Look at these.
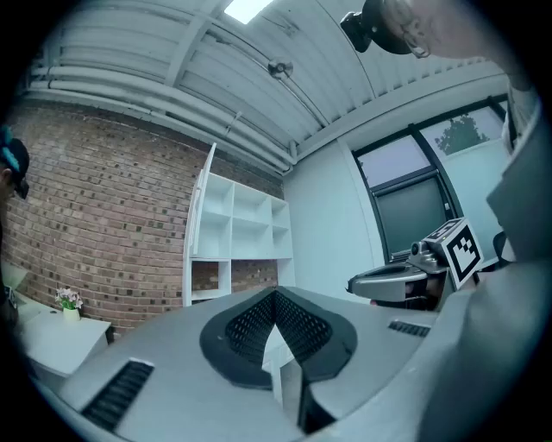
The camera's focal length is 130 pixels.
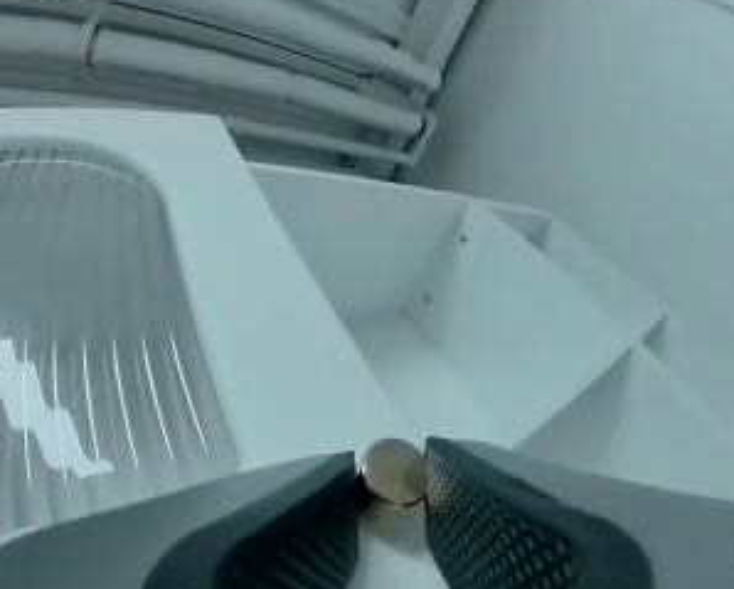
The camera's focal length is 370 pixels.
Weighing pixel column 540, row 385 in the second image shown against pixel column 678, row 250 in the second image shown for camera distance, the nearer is pixel column 540, row 385 in the second image shown.
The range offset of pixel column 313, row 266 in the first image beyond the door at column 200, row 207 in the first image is 0.9 m.
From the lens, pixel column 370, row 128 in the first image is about 1.2 m away.
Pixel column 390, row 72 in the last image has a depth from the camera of 1.0 m.
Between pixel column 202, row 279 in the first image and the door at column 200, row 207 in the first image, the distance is 0.7 m.
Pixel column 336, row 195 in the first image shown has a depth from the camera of 1.4 m.
